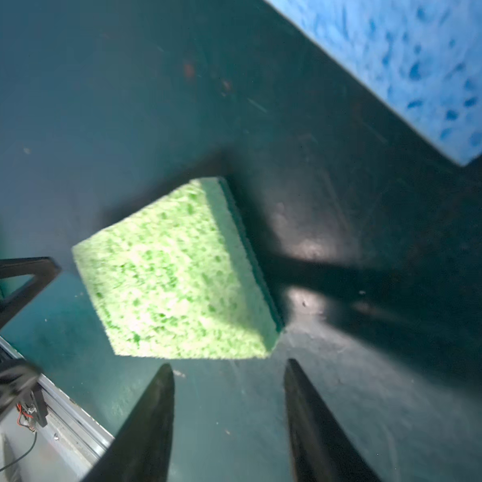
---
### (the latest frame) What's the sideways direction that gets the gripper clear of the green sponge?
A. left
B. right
B. right

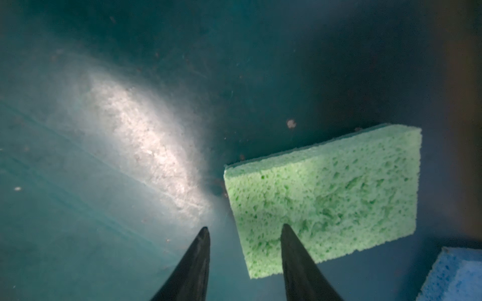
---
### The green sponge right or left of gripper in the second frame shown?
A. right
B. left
A. right

